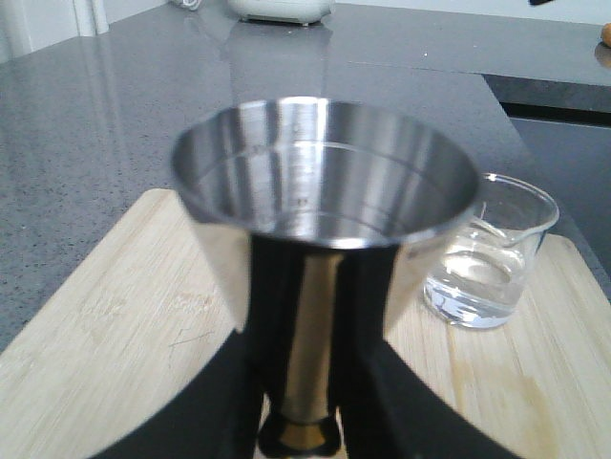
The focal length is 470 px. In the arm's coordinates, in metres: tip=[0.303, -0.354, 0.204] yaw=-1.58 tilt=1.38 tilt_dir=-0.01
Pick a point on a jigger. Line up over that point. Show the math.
Jigger: at (326, 205)
Where the gripper would land: (304, 344)
Error right in the picture ≈ 0.003 m
Error up in the picture ≈ -0.001 m
Picture right, in the arm's axes = (cos(yaw), sin(yaw)) = (cos(-1.58), sin(-1.58)) = (-0.009, -1.000)
Picture up, in the arm's axes = (-sin(yaw), cos(yaw)) = (1.000, -0.009)
Move = error right × picture right + error up × picture up = 0.003 × (-0.009, -1.000) + (-0.001) × (1.000, -0.009) = (-0.001, -0.003) m
Goal = tip + move = (0.303, -0.354) + (-0.001, -0.003) = (0.302, -0.357) m
Length of the move = √((-0.001)² + (-0.003)²) = 0.003 m
Lined up before the move (within 0.02 m)? 0.003 < 0.02, so yes
